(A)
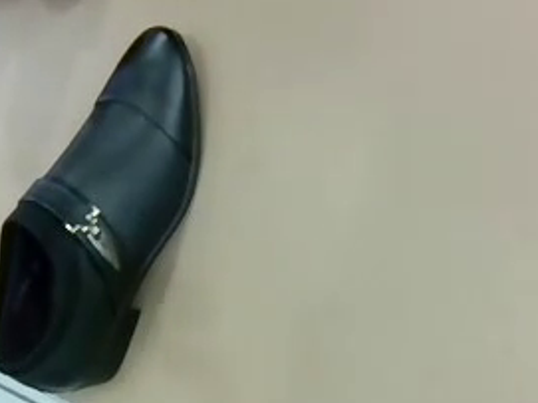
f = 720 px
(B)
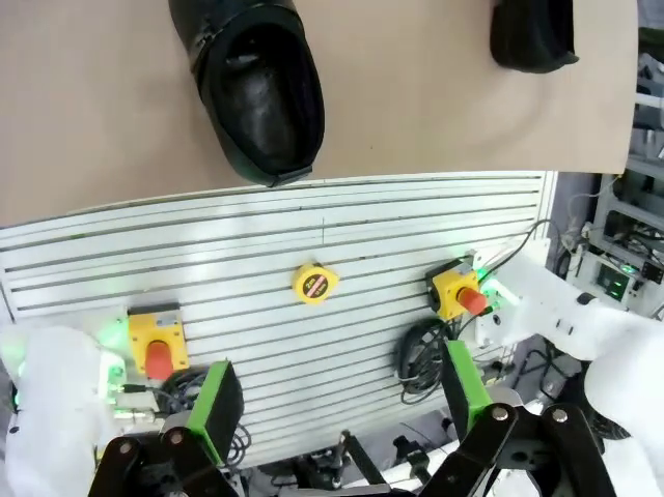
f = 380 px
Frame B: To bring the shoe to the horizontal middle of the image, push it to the left.
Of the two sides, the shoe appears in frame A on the left.
